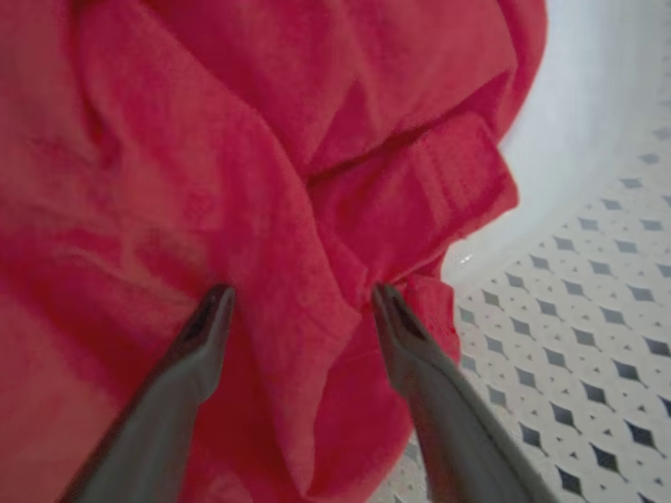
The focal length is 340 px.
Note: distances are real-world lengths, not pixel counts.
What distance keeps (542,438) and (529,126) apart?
11.1cm

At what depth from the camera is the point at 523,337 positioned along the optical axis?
0.441 ft

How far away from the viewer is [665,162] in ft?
0.42

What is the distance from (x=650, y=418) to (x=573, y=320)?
0.04 metres

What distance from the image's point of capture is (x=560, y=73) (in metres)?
0.13

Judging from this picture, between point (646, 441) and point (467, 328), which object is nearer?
point (646, 441)

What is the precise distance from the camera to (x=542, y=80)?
0.429 ft

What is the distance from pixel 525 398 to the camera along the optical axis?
0.12 m

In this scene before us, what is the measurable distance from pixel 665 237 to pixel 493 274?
5.6cm

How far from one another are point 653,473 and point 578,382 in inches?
1.17

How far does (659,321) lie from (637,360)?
1.5 centimetres

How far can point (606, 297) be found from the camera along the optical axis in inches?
5.06

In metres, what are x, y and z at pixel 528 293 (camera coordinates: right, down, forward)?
(0.076, 0.017, 0.142)

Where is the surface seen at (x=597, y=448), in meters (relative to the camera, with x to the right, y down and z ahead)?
(0.079, 0.060, 0.105)

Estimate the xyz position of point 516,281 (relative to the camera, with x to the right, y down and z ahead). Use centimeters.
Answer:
(7.3, 1.2, 14.7)

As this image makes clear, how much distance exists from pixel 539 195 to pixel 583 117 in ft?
0.10

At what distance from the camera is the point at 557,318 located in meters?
0.13

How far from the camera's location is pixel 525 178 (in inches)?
5.81

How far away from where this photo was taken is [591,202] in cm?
14.6

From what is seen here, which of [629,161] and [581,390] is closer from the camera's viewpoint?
[581,390]

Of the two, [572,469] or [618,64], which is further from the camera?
[618,64]
